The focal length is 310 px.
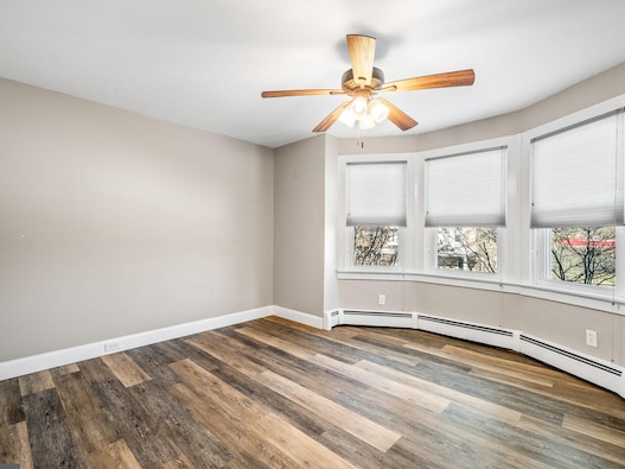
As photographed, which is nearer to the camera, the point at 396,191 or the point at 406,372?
the point at 406,372

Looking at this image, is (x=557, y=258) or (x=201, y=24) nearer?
(x=201, y=24)

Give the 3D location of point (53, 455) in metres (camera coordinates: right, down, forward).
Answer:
(-1.47, 1.26, 1.78)

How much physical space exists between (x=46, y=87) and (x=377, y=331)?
14.1 feet

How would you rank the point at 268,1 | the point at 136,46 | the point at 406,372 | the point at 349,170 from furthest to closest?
1. the point at 349,170
2. the point at 406,372
3. the point at 136,46
4. the point at 268,1

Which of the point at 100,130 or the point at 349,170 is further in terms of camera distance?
the point at 349,170

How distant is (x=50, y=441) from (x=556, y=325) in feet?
13.3

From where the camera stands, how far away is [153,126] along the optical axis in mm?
3558

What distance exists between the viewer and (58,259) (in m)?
2.96

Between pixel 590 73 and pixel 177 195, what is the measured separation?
13.7 ft

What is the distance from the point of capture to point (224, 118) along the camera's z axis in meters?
3.56

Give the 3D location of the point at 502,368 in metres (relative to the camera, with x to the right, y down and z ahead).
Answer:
(1.78, 1.26, 2.86)

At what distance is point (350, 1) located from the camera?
5.81 ft

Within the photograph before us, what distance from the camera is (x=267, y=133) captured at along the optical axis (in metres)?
4.09

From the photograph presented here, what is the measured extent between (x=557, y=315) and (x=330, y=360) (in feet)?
7.26

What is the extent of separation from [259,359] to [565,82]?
12.4 ft

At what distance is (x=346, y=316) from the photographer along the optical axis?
4.23 metres

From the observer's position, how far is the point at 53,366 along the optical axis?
9.48 feet

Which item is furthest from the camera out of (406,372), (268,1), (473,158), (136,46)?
(473,158)

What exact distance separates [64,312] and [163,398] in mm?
1442

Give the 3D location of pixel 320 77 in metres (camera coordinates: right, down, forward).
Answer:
(0.07, -1.32, 2.62)

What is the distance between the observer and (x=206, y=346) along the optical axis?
136 inches

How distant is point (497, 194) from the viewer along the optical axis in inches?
136
